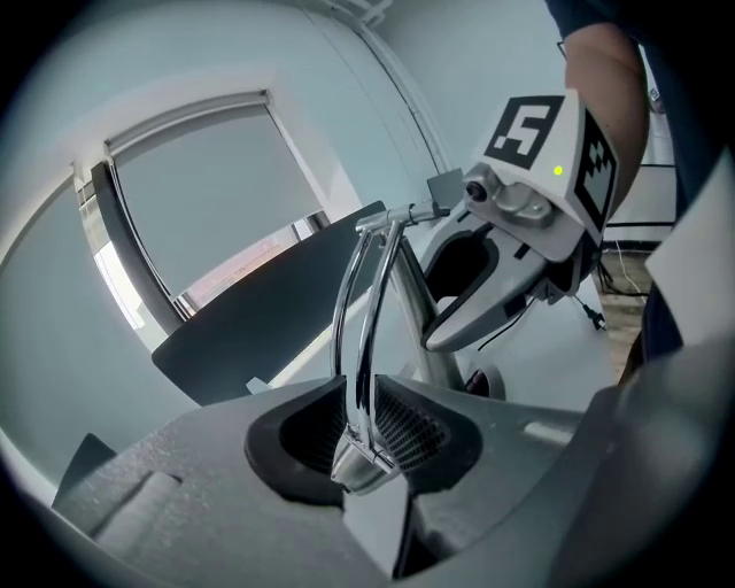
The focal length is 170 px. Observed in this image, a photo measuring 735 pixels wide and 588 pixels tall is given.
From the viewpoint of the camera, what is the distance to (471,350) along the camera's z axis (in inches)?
9.08

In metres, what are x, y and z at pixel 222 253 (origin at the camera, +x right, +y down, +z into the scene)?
(-0.491, -0.134, 0.487)

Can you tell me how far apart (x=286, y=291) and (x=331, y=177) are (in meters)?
0.528

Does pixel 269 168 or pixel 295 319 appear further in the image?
pixel 269 168

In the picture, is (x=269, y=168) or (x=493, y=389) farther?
(x=269, y=168)

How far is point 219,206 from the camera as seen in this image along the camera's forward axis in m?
0.467

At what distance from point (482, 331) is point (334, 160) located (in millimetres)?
744

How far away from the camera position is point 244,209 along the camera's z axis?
0.527 metres

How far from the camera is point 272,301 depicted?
1.254ft

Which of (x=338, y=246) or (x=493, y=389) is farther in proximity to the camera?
(x=338, y=246)

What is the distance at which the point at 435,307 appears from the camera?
0.434 ft

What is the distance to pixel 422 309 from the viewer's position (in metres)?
0.127

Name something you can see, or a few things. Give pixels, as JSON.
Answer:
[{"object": "small chrome cone fitting", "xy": [362, 466]}]

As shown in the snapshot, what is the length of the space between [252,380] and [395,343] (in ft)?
1.158

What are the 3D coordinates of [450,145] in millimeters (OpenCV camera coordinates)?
(750, -1305, 1171)

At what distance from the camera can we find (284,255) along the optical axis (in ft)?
1.296

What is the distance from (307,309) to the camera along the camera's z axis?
0.439 m

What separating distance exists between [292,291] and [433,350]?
0.377 m
